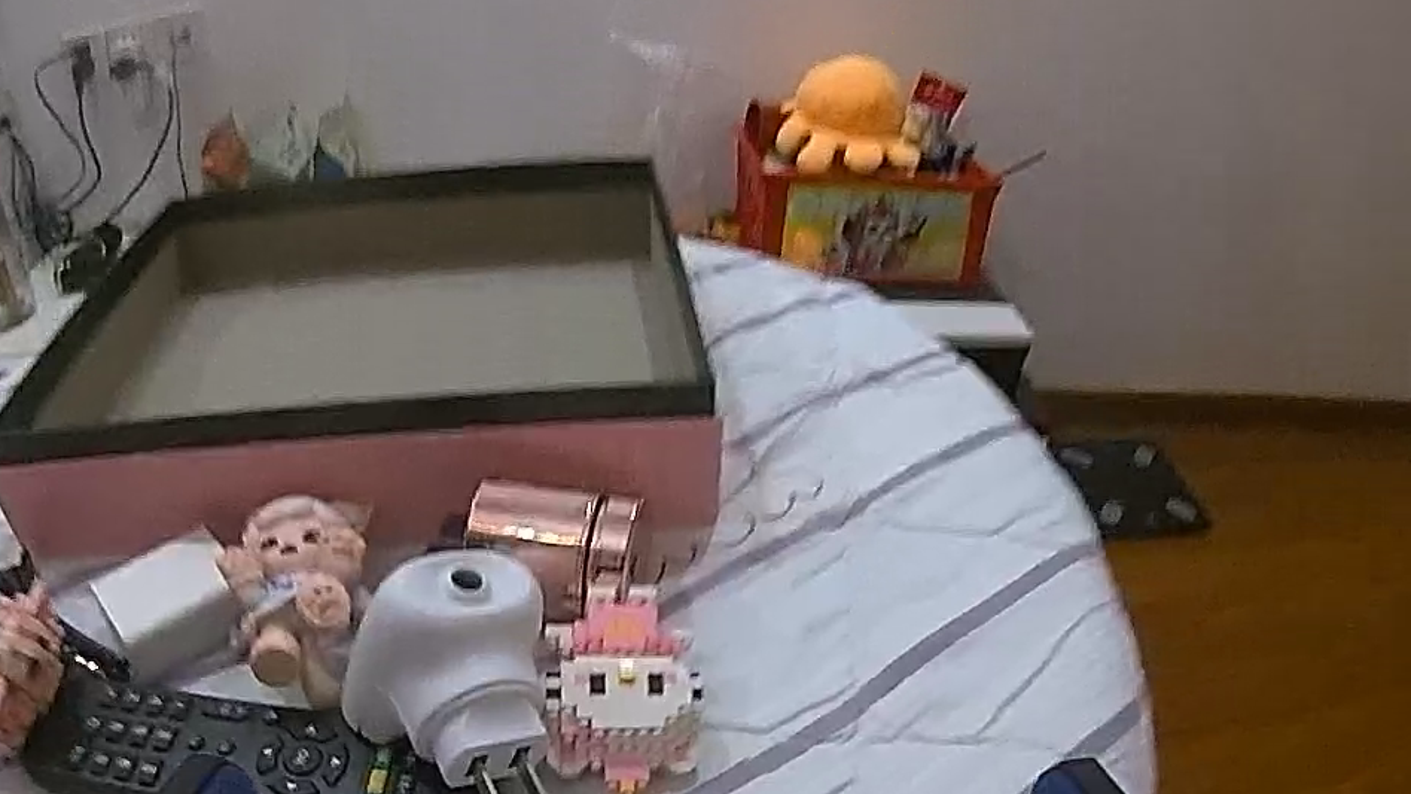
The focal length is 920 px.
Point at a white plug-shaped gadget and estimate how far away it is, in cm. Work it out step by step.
Pixel: (442, 666)
Edge pixels: (439, 553), (444, 777)
Apparent size = sqrt((444 - 439)^2 + (777 - 553)^2) = 224 px
Physical size: about 5.8 cm
Depth = focal length * physical size / apparent size = 920 * 5.8 / 224 = 23.8 cm
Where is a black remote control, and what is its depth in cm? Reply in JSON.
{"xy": [112, 739], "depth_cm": 23.8}
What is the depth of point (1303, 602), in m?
1.257
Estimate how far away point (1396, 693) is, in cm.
110.0
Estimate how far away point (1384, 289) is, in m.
1.444
